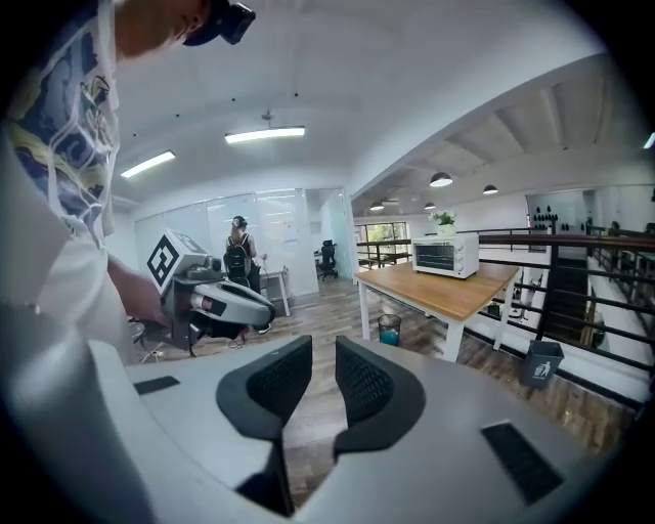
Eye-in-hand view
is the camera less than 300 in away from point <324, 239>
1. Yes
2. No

1

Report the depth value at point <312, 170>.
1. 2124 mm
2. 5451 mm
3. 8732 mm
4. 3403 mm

4

